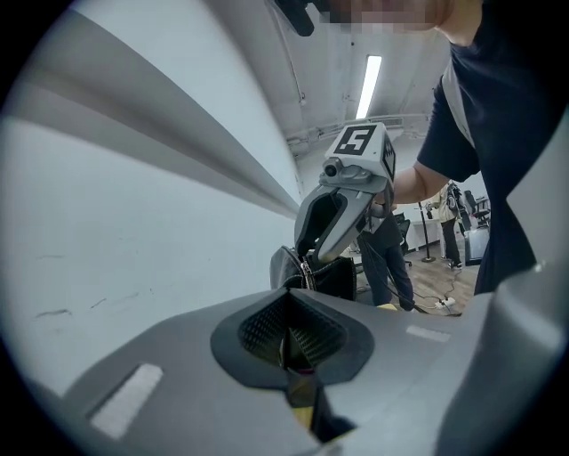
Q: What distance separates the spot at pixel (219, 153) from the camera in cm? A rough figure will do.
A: 47
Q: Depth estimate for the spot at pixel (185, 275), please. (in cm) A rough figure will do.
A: 33
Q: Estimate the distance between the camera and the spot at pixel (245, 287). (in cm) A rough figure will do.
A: 60
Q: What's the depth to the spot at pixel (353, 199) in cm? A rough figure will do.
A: 16
